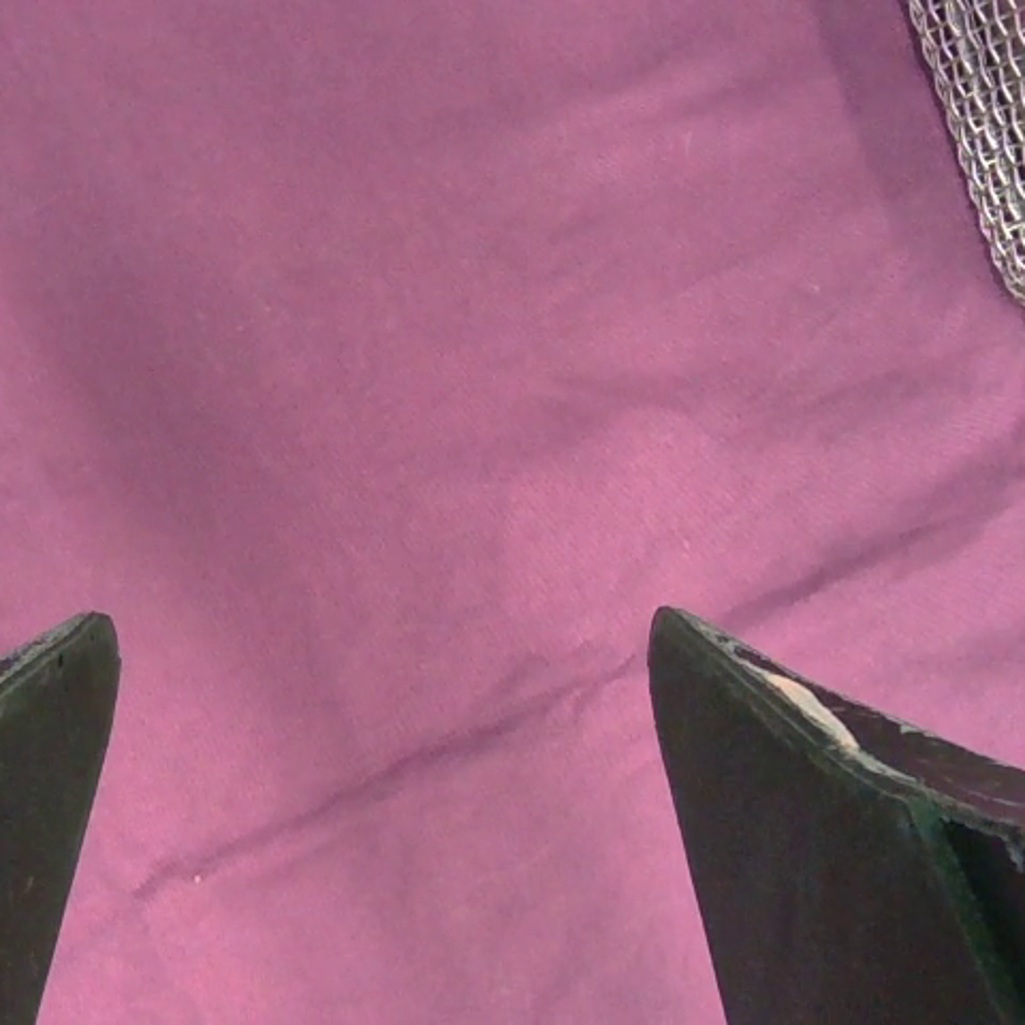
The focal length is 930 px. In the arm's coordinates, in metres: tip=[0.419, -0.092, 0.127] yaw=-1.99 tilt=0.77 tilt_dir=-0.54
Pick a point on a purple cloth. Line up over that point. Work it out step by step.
Purple cloth: at (325, 321)
Going straight down, the gripper lands at: (335, 535)
Offset right in the image ~ -0.002 m
Offset up in the image ~ 0.058 m
Image right, in the arm's axes = (cos(yaw), sin(yaw)) = (cos(-1.99), sin(-1.99)) = (-0.407, -0.913)
Image up, in the arm's axes = (-sin(yaw), cos(yaw)) = (0.913, -0.407)
Move = offset right * image right + offset up * image up = -0.002 * (-0.407, -0.913) + 0.058 * (0.913, -0.407) = (0.054, -0.022) m
Target = tip + move = (0.419, -0.092) + (0.054, -0.022) = (0.473, -0.114) m
Length of the move = sqrt(0.054**2 + (-0.022)**2) = 0.058 m
Lined up already (within 0.02 m)? 0.058 >= 0.02, so no
